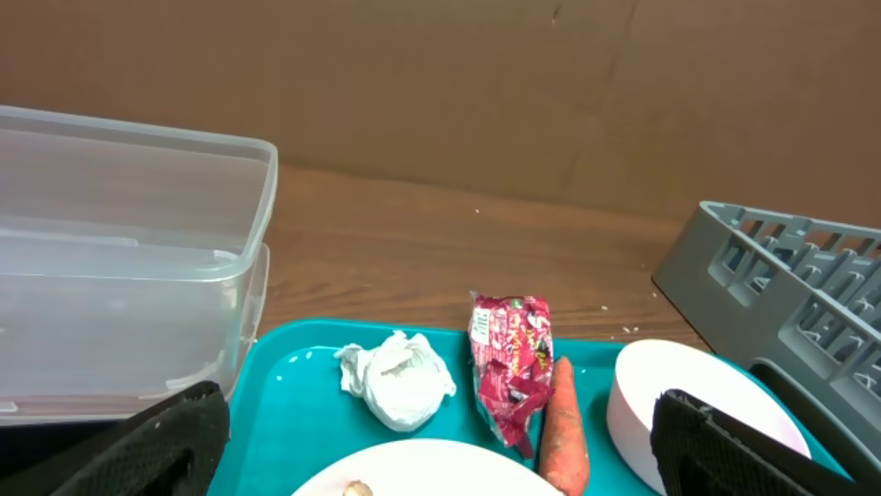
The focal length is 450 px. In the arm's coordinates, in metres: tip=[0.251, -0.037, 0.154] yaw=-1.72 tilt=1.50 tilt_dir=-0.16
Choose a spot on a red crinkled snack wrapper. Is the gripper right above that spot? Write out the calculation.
Red crinkled snack wrapper: pixel (510, 329)
Going straight down, the gripper lands: below the image
Error right in the image ≈ 0.085 m
Error up in the image ≈ 0.201 m
Image right, in the arm's axes = (cos(yaw), sin(yaw)) = (cos(-1.72), sin(-1.72)) = (-0.149, -0.989)
Image up, in the arm's axes = (-sin(yaw), cos(yaw)) = (0.989, -0.149)
Move = error right * image right + error up * image up = 0.085 * (-0.149, -0.989) + 0.201 * (0.989, -0.149) = (0.186, -0.114) m
Goal = tip + move = (0.251, -0.037) + (0.186, -0.114) = (0.437, -0.151) m
Length of the move = sqrt(0.186^2 + (-0.114)^2) = 0.218 m
Lined up (within 0.02 m)? 0.218 >= 0.02, so no
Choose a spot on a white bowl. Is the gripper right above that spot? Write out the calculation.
White bowl: pixel (658, 365)
Going straight down, the gripper lands: below the image
Error right in the image ≈ 0.199 m
Error up in the image ≈ 0.184 m
Image right, in the arm's axes = (cos(yaw), sin(yaw)) = (cos(-1.72), sin(-1.72)) = (-0.149, -0.989)
Image up, in the arm's axes = (-sin(yaw), cos(yaw)) = (0.989, -0.149)
Move = error right * image right + error up * image up = 0.199 * (-0.149, -0.989) + 0.184 * (0.989, -0.149) = (0.152, -0.224) m
Goal = tip + move = (0.251, -0.037) + (0.152, -0.224) = (0.403, -0.261) m
Length of the move = sqrt(0.152^2 + (-0.224)^2) = 0.271 m
Lined up (within 0.02 m)? 0.271 >= 0.02, so no
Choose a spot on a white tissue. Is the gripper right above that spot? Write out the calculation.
White tissue: pixel (395, 374)
Going straight down, the gripper lands: below the image
Error right in the image ≈ 0.002 m
Error up in the image ≈ 0.140 m
Image right, in the arm's axes = (cos(yaw), sin(yaw)) = (cos(-1.72), sin(-1.72)) = (-0.149, -0.989)
Image up, in the arm's axes = (-sin(yaw), cos(yaw)) = (0.989, -0.149)
Move = error right * image right + error up * image up = 0.002 * (-0.149, -0.989) + 0.140 * (0.989, -0.149) = (0.138, -0.023) m
Goal = tip + move = (0.251, -0.037) + (0.138, -0.023) = (0.389, -0.060) m
Length of the move = sqrt(0.138^2 + (-0.023)^2) = 0.140 m
Lined up (within 0.02 m)? 0.140 >= 0.02, so no
